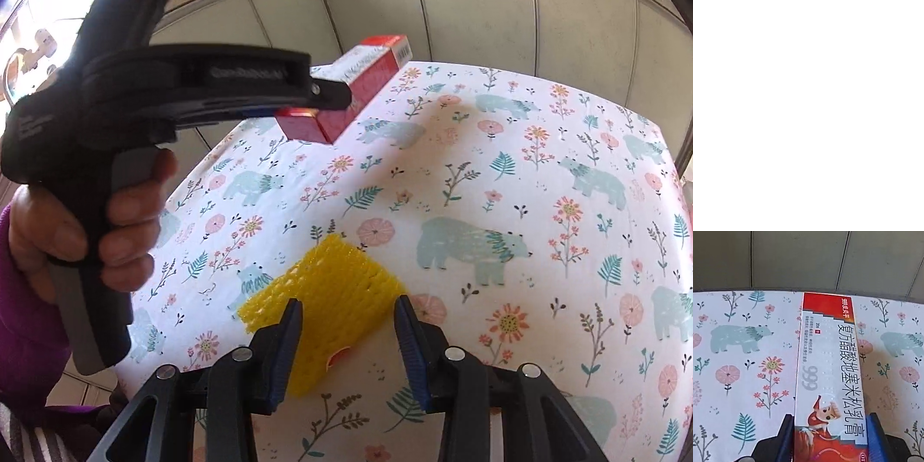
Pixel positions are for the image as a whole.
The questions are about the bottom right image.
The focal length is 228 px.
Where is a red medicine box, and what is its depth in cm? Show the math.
Pixel: (830, 385)
Endpoints: (797, 386), (861, 383)
Span in the image = √((861 - 797)² + (386 - 383)²) = 64 px
Actual span ≈ 3.7 cm
Depth = focal length · actual span / span in the image = 228 · 3.7 / 64 = 13.2 cm
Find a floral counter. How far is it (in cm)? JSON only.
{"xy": [704, 371], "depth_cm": 18.6}
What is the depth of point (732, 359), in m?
0.200
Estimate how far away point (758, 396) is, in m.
0.183
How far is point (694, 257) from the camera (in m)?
0.760
